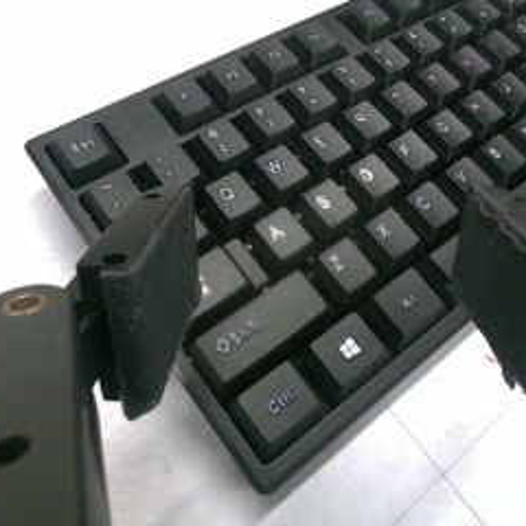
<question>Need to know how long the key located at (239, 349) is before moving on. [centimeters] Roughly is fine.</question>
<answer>Roughly 4 cm.</answer>
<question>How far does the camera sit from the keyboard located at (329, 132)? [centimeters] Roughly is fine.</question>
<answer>Maybe 16 cm.</answer>
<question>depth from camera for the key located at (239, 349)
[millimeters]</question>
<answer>The camera is 126 mm from the key located at (239, 349).</answer>
